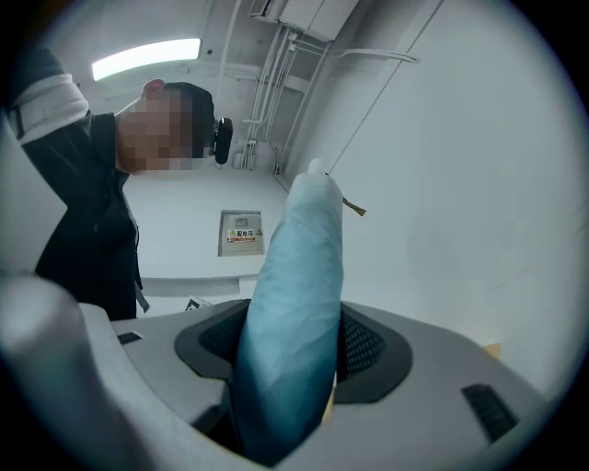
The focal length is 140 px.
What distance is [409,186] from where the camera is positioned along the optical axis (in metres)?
0.56

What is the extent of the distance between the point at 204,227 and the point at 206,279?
53.9 cm

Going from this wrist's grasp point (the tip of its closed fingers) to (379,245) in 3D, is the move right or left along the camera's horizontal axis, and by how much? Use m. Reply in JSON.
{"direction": "right", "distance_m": 0.515}

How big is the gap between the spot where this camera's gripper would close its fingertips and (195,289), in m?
1.46

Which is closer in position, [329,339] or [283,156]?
[329,339]

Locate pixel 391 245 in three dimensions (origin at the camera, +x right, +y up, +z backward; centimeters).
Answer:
(53.7, -7.0, -67.7)

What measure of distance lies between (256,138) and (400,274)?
2055 mm

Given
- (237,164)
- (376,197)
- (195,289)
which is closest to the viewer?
(376,197)

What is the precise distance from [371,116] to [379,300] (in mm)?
1192

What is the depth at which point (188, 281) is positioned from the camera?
3.644ft

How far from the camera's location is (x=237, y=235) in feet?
4.71

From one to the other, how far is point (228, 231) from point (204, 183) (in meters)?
0.81

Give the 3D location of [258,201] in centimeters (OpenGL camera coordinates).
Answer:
(-45.7, 38.8, -171.2)

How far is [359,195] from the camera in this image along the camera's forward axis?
89.0cm

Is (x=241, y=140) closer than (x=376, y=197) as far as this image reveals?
No

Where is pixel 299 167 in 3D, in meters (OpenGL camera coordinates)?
(0.070, 0.851, -1.735)

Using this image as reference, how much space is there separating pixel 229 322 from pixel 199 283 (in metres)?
1.47

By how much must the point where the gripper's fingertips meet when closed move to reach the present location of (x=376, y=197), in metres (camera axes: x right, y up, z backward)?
(0.508, 0.267, -0.655)

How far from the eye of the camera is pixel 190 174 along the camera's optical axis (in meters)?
1.61

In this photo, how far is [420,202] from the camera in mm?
519

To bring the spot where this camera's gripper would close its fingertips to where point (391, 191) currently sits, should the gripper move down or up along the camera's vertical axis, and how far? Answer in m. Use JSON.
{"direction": "up", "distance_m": 0.278}

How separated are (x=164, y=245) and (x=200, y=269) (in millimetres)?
490

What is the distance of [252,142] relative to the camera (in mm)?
1608

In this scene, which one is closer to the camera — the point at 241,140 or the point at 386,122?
the point at 386,122

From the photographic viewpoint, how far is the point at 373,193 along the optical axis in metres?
0.78

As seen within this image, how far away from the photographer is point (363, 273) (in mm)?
859

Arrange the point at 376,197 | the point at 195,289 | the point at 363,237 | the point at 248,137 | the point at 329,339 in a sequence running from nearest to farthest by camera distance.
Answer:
1. the point at 329,339
2. the point at 376,197
3. the point at 363,237
4. the point at 195,289
5. the point at 248,137
